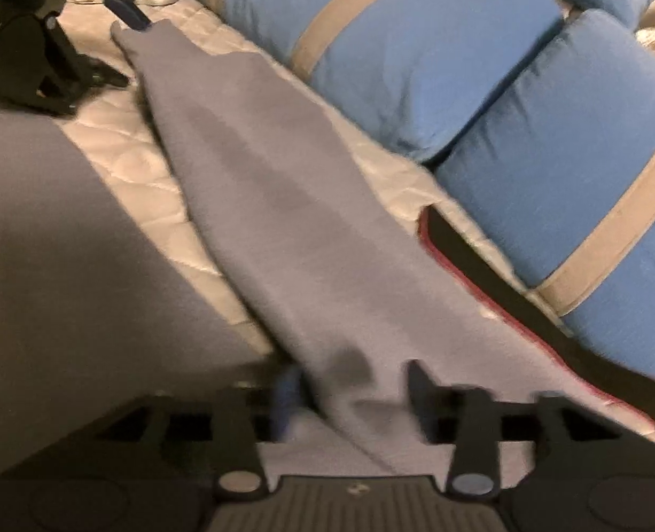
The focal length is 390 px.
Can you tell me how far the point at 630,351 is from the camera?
0.310 meters

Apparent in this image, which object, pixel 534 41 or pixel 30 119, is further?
pixel 534 41

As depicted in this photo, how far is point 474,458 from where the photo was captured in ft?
0.199

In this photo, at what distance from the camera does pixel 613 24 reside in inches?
12.31

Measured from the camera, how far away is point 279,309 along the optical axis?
0.496 feet

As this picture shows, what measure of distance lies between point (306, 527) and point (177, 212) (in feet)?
0.558

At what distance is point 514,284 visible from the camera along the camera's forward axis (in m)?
0.358

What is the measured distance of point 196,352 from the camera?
0.131 meters

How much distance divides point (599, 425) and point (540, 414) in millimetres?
14

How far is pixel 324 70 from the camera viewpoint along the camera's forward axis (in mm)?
424

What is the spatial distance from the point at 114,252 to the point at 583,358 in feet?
1.199

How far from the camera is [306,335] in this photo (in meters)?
0.148

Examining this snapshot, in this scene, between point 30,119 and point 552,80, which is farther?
point 552,80

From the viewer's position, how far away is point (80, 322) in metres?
0.111

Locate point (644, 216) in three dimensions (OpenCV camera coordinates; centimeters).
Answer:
(31.1, -5.1, 29.8)

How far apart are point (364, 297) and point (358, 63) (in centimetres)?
33.2

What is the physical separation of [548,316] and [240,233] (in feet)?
0.948

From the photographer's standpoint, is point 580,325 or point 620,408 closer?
point 620,408

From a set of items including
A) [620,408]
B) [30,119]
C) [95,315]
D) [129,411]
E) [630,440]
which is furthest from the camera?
[620,408]

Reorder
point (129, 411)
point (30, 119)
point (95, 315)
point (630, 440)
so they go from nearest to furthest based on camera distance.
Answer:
1. point (630, 440)
2. point (129, 411)
3. point (95, 315)
4. point (30, 119)

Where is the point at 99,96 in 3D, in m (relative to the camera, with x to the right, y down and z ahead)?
(-0.154, -0.113, 0.216)

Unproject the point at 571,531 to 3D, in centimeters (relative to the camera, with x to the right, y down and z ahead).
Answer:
(3.3, 3.7, 3.8)

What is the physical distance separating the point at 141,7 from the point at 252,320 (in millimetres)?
491
